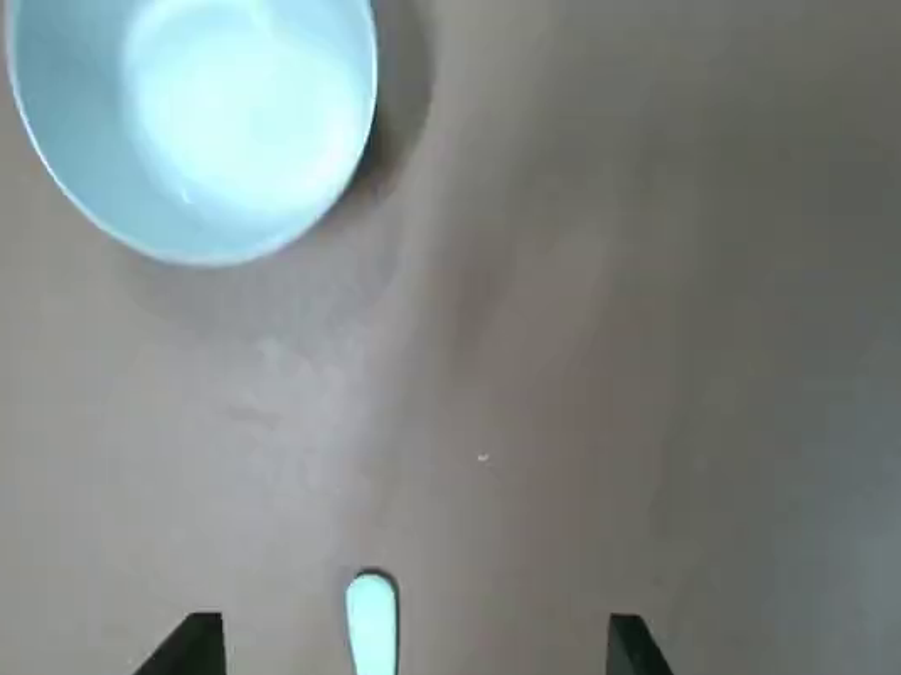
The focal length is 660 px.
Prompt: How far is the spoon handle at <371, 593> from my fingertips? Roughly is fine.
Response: approx 17 cm

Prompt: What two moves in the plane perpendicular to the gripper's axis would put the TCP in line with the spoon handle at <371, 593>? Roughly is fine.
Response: left: 3 cm; down: 6 cm

